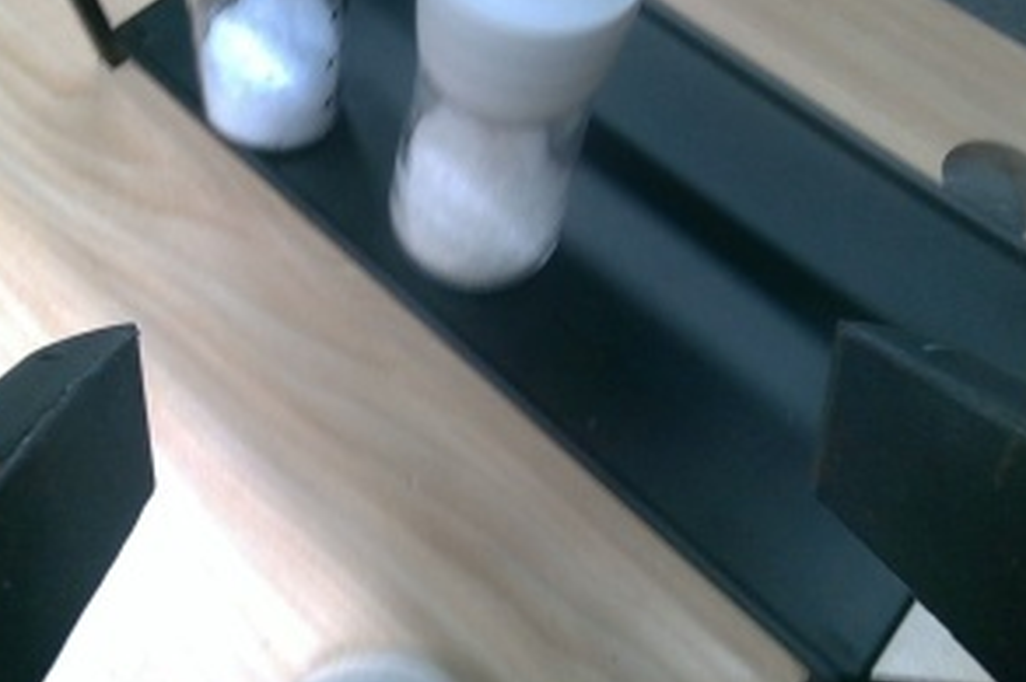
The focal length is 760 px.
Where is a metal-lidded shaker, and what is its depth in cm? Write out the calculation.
Pixel: (267, 12)
Endpoints: (187, 15), (344, 15)
Apparent size = 344 − 187 = 157 px
Actual size ≈ 5.8 cm
Distance = focal length × actual size ÷ apparent size = 760 × 5.8 ÷ 157 = 28.1 cm
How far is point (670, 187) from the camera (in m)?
0.324
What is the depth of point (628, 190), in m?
0.323
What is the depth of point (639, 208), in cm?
32.0
